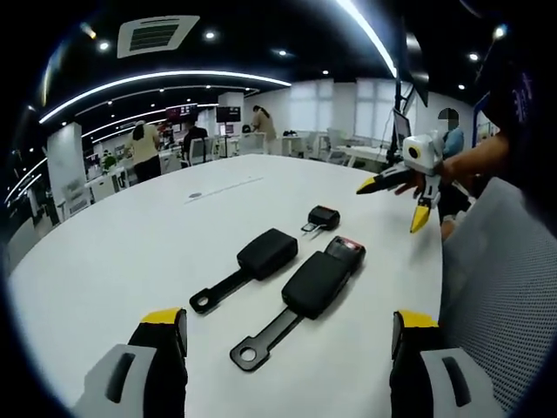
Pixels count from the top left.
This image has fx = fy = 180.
(1) So how far away from us is the spot at (368,103) in this picture? Roughly is fine.
Solution: The spot at (368,103) appears at a camera distance of 3340 mm.
(2) How far from the spot at (441,251) is the spot at (171,340)? Roughly is fine.
Solution: Straight-line distance, the spot at (171,340) to the spot at (441,251): 417 mm.
(3) I want to know how far the spot at (173,110) is from the camera. Roughly is fine.
Solution: The camera sees the spot at (173,110) at a depth of 3985 mm.
(4) Which one is less deep in the scene, the spot at (441,251) or the spot at (293,181)?
Solution: For the spot at (441,251) versus the spot at (293,181), closer to the camera is the spot at (441,251).
(5) Length of the straight line joining the spot at (362,359) and the spot at (293,181)? Roughly is fine.
Solution: As the crow flies, the spot at (362,359) to the spot at (293,181) is 546 mm.
(6) How far is the spot at (368,103) located from the spot at (361,136)? Roughly is fine.
Solution: The actual distance between the spot at (368,103) and the spot at (361,136) is close to 874 mm.
(7) What is the depth value of the spot at (361,136)? Roughly is fine.
Solution: The photo places the spot at (361,136) at a depth of 3776 mm.
